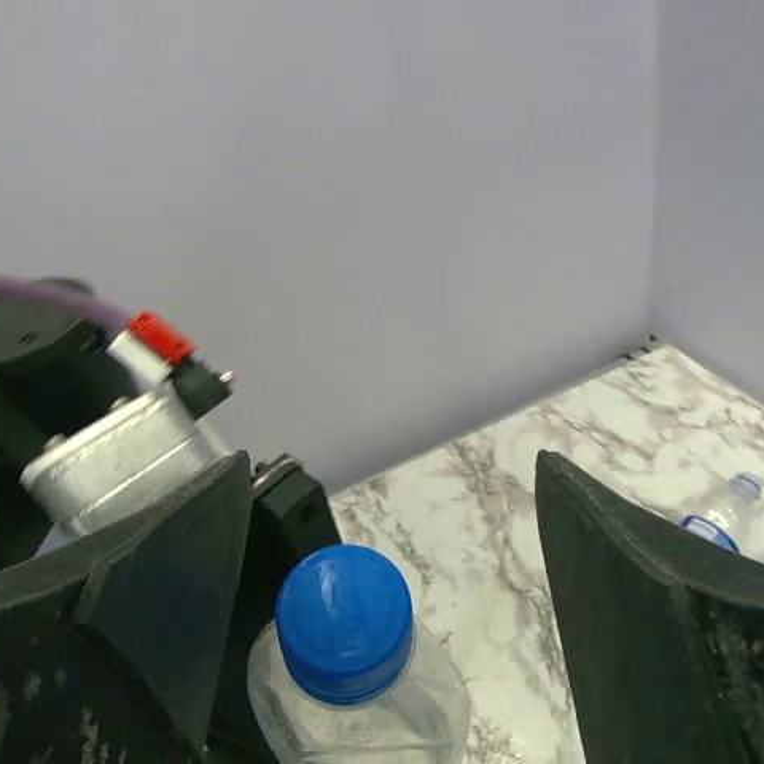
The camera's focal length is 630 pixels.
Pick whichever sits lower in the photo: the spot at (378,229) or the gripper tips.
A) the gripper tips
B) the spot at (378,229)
A

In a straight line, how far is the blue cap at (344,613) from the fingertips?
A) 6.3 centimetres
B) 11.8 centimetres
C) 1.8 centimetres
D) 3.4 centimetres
D

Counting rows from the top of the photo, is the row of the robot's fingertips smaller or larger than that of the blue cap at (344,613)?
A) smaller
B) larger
A

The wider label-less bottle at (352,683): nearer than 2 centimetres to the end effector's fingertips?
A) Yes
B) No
B

